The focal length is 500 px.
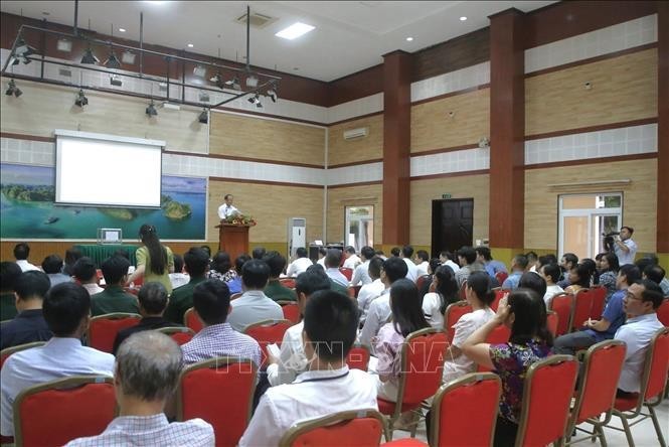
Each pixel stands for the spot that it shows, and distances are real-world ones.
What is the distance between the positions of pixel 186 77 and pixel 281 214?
4636mm

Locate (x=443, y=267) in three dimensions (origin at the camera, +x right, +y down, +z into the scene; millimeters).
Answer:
(1001, 403, 4648)

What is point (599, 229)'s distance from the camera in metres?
9.98

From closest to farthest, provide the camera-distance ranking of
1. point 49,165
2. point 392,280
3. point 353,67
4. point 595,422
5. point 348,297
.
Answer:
point 348,297, point 595,422, point 392,280, point 49,165, point 353,67

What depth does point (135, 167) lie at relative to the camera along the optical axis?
12461 millimetres

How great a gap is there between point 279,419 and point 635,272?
12.5 ft

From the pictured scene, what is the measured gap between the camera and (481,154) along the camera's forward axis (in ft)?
39.0

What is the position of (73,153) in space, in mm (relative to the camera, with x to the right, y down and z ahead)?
(-6017, -1615, 11648)

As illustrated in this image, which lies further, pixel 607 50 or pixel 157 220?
pixel 157 220

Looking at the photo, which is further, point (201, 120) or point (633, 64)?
point (201, 120)

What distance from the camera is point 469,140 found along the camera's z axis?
12148 mm

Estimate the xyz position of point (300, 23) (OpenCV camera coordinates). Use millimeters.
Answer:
(-784, -4578, 11562)

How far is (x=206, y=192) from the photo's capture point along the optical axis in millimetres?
13656

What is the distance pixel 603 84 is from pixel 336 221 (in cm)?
835

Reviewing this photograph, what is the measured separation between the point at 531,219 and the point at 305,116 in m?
7.69

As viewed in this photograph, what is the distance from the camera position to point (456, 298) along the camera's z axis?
4633 mm

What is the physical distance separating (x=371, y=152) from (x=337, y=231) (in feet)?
8.91

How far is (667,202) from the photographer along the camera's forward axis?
8617 millimetres

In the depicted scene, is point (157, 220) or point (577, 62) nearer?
point (577, 62)

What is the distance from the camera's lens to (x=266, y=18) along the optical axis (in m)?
11.3

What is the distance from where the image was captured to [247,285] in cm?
380

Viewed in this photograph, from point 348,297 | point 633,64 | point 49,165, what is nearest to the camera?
point 348,297

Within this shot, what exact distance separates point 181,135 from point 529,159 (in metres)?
8.63
